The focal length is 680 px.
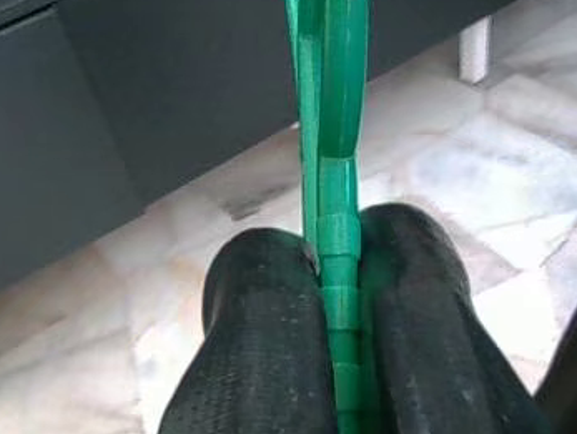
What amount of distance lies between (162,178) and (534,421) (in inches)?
35.39

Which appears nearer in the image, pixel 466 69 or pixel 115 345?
pixel 115 345

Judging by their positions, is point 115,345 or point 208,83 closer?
point 208,83

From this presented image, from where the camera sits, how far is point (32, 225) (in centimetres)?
86.9

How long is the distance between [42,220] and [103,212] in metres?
0.080

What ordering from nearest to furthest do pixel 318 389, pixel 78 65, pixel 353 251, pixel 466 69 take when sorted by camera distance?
pixel 318 389, pixel 353 251, pixel 78 65, pixel 466 69

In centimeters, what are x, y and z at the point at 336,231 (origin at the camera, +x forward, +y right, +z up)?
(8.8, 0.6, -0.2)

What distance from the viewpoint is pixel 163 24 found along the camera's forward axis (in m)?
0.819

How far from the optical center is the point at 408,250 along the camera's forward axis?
0.080 meters

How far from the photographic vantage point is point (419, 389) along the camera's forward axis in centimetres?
6.1

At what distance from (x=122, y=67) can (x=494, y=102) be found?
77.1 cm

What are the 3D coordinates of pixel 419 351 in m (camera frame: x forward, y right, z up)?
(0.064, 0.013, -0.013)

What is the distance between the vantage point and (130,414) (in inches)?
38.16

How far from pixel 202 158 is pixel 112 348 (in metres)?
0.343

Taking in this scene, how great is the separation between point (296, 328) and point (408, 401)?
1.4 cm

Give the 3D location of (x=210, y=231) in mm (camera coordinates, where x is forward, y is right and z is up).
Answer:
(1198, -138, -27)

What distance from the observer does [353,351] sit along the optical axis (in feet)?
0.262

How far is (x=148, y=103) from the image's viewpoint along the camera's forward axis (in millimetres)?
863

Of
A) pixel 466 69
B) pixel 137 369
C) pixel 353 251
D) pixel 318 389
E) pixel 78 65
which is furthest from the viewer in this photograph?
pixel 466 69

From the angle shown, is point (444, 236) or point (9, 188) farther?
point (9, 188)

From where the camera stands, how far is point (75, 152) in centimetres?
84.6

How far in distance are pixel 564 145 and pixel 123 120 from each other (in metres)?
0.769

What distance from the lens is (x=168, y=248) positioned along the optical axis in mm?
1187
